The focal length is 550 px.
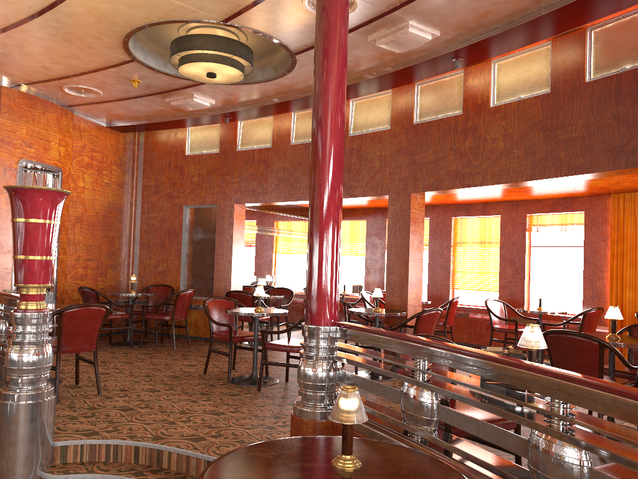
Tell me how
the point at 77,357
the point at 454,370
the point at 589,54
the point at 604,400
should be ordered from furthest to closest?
1. the point at 77,357
2. the point at 589,54
3. the point at 454,370
4. the point at 604,400

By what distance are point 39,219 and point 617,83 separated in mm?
4431

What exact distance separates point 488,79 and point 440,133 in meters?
0.75

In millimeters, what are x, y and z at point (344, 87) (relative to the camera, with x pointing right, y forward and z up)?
(157, 3349, 970)

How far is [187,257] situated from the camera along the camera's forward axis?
860 cm

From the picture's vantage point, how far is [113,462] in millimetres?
3624

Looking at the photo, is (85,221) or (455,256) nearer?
(85,221)

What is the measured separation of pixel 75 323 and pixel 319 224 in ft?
8.43

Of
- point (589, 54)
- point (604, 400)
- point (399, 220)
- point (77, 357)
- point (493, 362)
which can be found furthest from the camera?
point (399, 220)

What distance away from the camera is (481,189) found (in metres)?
5.81

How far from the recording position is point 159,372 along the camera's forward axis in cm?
588

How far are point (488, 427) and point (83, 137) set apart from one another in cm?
724

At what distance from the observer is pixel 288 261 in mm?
9701

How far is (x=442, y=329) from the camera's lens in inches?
355

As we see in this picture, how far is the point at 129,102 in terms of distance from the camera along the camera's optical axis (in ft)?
23.4

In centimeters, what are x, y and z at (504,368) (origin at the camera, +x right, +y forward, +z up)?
(71, 211, -47)

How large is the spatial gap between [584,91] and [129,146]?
676 centimetres

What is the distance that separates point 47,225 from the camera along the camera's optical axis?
3439 millimetres

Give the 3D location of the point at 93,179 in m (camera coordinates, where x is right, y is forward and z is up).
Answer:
(-3.29, 8.06, 0.98)

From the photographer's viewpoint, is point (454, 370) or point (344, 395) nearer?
point (344, 395)

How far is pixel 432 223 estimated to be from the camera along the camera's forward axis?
30.3 feet

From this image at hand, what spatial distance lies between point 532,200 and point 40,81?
6672mm

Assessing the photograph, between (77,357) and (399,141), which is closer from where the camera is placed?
(77,357)
